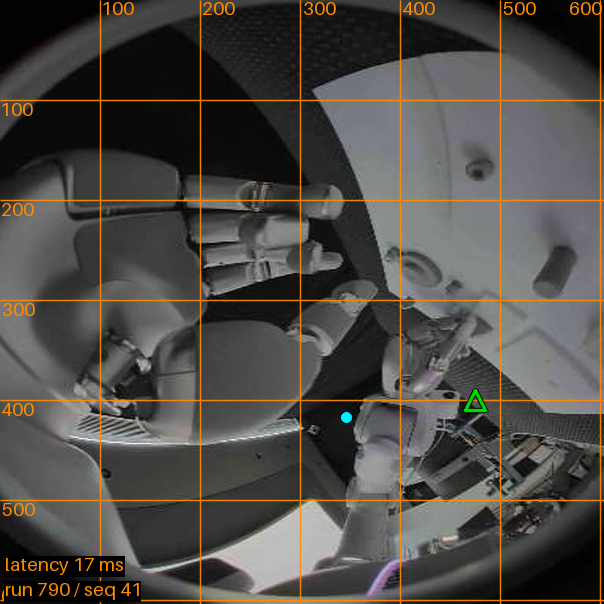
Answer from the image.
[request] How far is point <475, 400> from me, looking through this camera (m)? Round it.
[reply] About 0.4 m.
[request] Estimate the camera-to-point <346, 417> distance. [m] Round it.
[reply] About 2.3 m.
